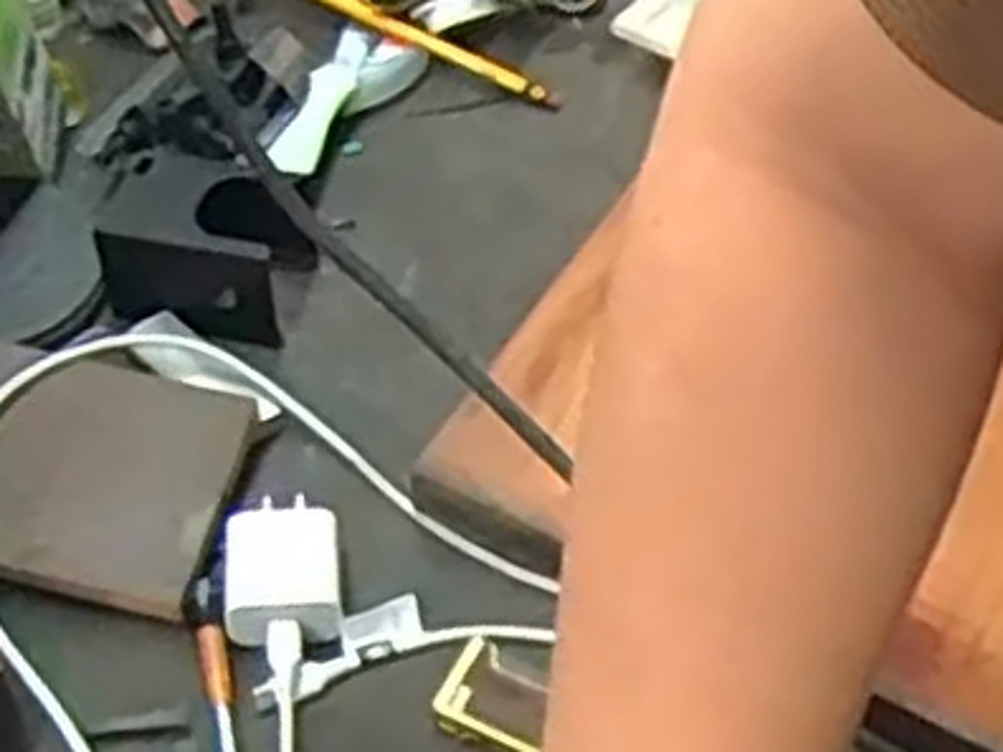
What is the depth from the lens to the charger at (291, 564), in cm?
60.7
